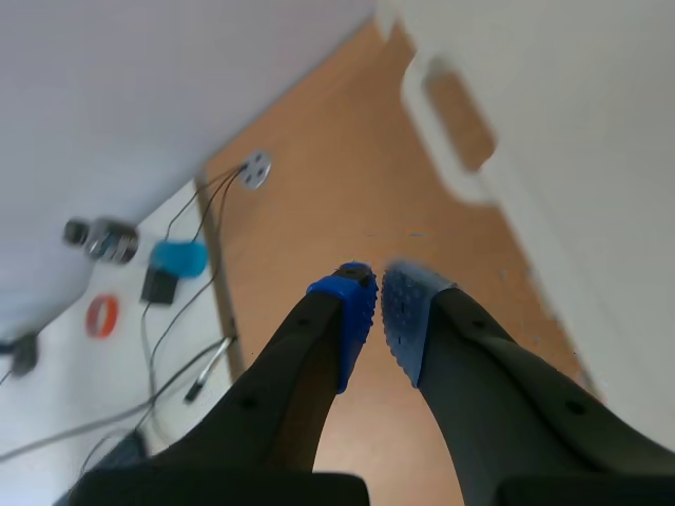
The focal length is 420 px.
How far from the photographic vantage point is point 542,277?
0.25 metres

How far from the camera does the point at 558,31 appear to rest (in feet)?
0.90

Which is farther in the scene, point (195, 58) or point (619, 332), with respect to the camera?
point (195, 58)

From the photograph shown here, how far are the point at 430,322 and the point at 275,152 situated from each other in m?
0.67

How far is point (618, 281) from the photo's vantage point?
0.23 m

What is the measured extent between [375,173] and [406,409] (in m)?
0.32

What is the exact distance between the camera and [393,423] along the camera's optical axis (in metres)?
0.51

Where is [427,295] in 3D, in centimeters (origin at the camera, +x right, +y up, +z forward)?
(2.0, -0.8, 9.7)

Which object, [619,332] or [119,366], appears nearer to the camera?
[619,332]

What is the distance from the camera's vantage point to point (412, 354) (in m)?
0.11

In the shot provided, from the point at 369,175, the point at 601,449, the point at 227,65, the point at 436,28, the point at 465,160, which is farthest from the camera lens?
the point at 227,65

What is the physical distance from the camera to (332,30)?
670mm

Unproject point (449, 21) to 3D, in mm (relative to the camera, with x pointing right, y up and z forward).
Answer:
(85, 187, 320)

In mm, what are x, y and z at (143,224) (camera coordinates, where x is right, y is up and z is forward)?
(-418, 79, 878)

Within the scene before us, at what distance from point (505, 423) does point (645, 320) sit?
199 mm

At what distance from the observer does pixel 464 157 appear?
52.5 centimetres

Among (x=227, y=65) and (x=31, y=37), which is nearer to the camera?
(x=31, y=37)

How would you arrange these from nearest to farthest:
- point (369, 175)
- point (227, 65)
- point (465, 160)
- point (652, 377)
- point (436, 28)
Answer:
point (652, 377) → point (436, 28) → point (465, 160) → point (369, 175) → point (227, 65)

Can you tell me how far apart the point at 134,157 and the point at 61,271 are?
0.43 m

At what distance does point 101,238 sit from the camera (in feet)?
1.98

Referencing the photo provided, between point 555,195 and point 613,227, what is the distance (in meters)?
0.04

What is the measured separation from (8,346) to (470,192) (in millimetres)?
1182

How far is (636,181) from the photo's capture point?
0.23 meters
